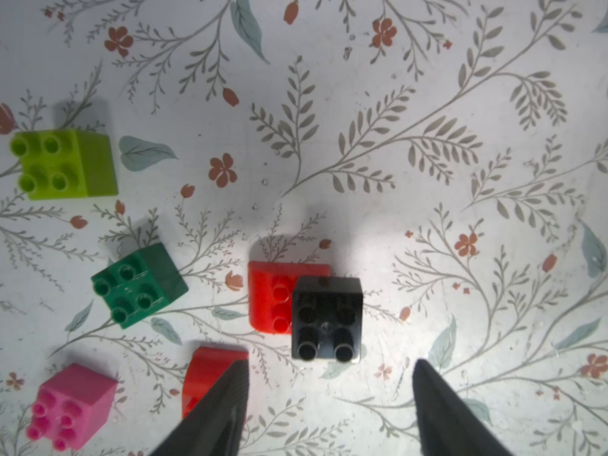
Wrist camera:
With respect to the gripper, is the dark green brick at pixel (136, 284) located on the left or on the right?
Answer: left
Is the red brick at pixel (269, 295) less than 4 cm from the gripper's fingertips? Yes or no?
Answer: no
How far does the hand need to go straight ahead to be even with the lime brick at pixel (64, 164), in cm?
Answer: 6.4 cm
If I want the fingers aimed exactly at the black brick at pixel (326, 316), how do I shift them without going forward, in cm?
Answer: left 0.0 cm; up 0.3 cm
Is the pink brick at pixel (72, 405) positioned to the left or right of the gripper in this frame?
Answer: left
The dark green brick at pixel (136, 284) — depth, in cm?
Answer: 13.4 cm
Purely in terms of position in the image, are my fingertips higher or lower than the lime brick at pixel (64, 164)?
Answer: lower
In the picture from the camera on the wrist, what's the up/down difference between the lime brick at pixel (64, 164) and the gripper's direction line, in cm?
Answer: up 5.7 cm
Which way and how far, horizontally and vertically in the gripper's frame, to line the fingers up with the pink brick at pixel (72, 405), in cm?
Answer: left 14.8 cm; down 6.5 cm
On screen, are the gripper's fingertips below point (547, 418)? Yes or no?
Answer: no
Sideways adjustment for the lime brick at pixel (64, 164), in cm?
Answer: left 13.1 cm
